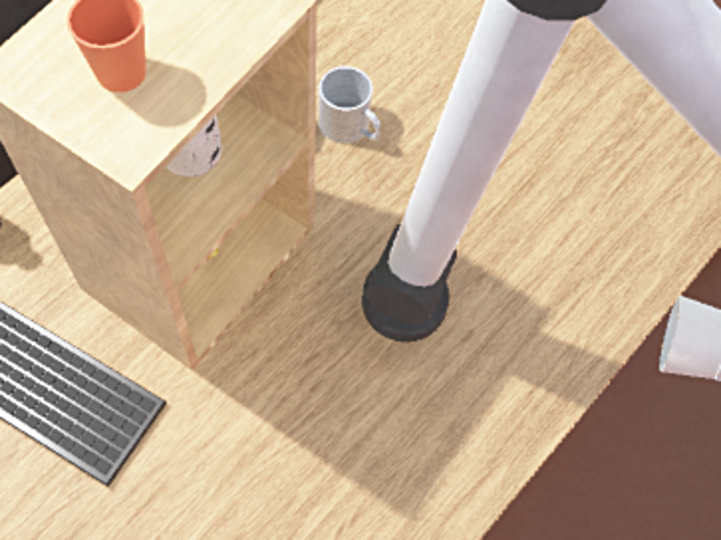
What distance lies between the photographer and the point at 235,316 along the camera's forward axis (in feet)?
4.204

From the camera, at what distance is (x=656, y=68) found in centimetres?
68.7

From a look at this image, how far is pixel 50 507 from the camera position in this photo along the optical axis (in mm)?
1168

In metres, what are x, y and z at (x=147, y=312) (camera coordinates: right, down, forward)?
(-0.265, 0.053, 1.147)

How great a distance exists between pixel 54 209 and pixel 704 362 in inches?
29.23

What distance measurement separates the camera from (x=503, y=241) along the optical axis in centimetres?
136.4

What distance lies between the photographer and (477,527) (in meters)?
1.186

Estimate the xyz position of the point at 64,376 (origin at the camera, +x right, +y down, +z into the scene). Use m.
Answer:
(-0.394, 0.141, 1.224)

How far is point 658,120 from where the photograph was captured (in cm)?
147.2

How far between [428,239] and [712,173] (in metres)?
0.611

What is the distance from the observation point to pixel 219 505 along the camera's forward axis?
3.872ft

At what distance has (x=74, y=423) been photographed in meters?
1.201

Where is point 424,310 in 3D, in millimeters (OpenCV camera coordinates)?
(81, 52, 1183)

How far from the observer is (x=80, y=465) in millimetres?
1178
